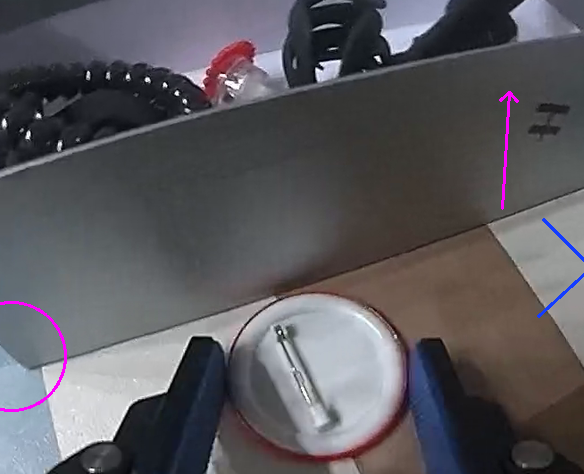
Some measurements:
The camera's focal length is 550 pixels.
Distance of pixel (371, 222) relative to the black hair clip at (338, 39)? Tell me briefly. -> Around 5.1 cm, point to point.
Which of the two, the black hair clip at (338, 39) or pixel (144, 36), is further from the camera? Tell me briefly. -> Pixel (144, 36) is deeper.
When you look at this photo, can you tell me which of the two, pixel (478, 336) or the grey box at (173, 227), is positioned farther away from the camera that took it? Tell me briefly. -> pixel (478, 336)
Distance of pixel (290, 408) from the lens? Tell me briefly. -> Close to 11.9 cm.
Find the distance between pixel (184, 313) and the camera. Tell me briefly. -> Estimated at 12.9 cm.
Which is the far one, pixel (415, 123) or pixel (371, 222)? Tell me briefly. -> Pixel (371, 222) is the more distant one.
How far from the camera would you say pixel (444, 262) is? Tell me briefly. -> 14.4 cm, roughly.
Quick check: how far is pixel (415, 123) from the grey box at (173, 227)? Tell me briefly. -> Around 5.1 cm.
